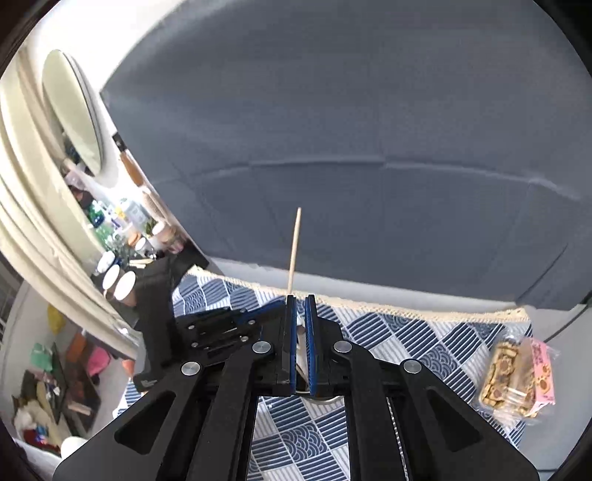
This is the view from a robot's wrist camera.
> I'd like the distance from the camera to the checked tablecloth at <407, 340>. Give it in m. Return JSON.
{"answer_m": 0.388}
> How far is pixel <321, 194> away from the checked tablecloth at <407, 340> in m? Return JSON.
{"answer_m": 0.329}
> I want to know how far pixel <447, 202> is from the camera. Give it in m. Return JSON.
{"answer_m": 0.255}
> Estimate the real-world distance between pixel <154, 78> and pixel <447, 202>. Give it in m. Return JSON.
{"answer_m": 0.504}
> Which of these is closer to the viewer: pixel <321, 194> or pixel <403, 274>? Return JSON.
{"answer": "pixel <321, 194>"}
> Is distance camera to pixel <312, 86> smaller than 0.4m? Return JSON.
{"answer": true}
> distance camera pixel <484, 285>
Give it in m. Return JSON.
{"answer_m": 0.332}
